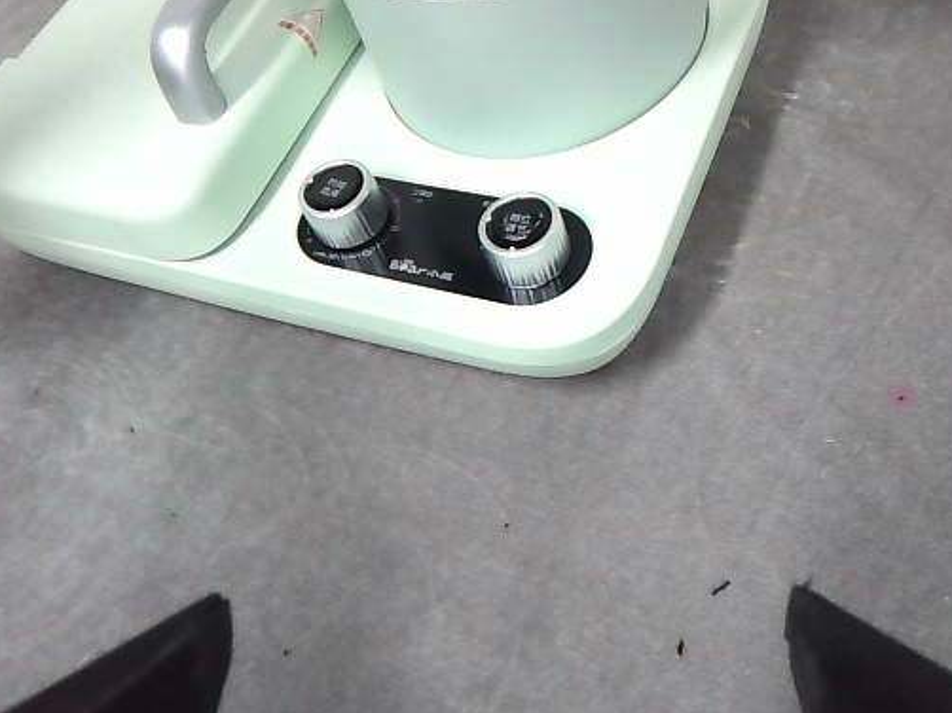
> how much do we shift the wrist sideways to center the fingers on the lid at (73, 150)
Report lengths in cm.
Estimate: 19.8 cm to the left.
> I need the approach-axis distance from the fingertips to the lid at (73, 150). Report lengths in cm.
Roughly 30.4 cm.
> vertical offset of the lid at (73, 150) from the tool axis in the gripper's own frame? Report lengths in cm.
It's 4.3 cm up in the gripper's frame.
